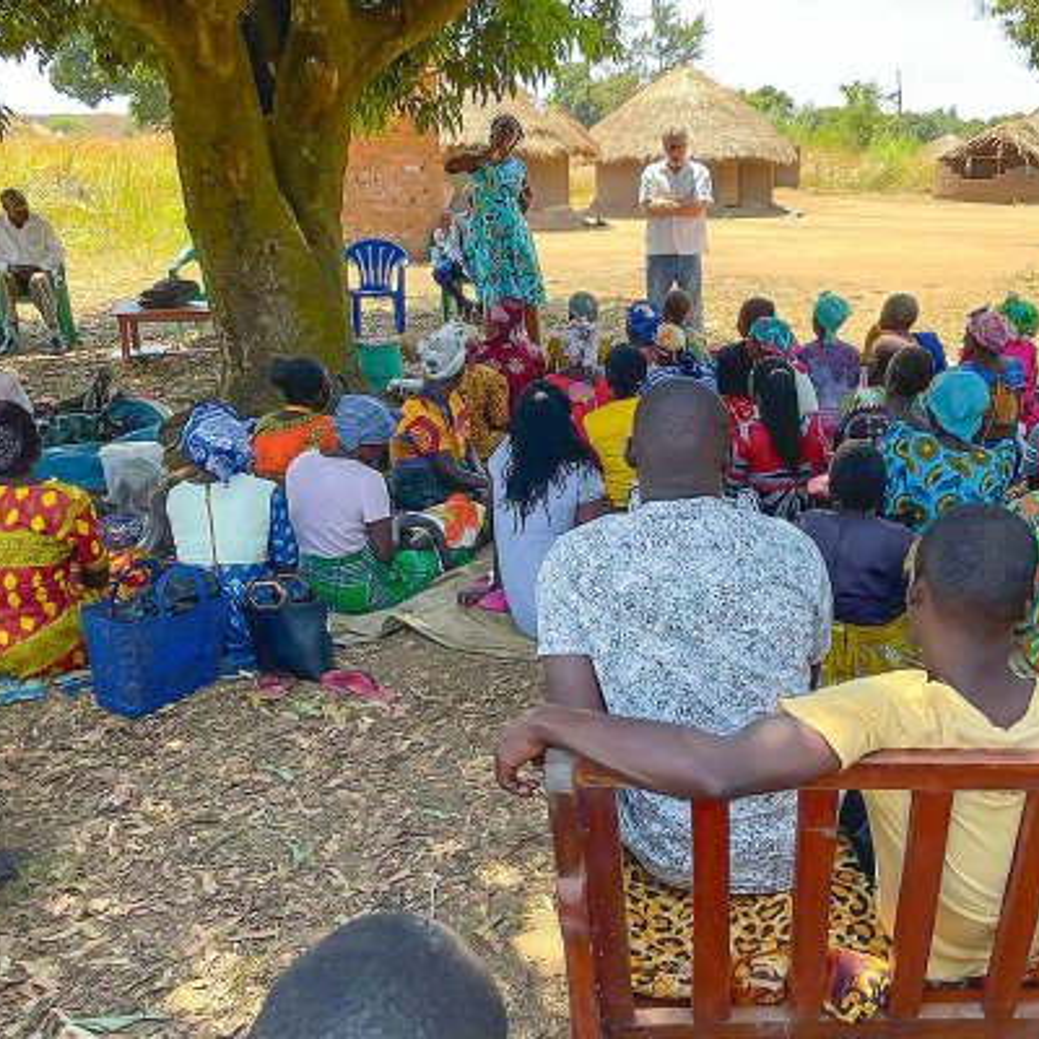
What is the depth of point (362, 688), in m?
4.508
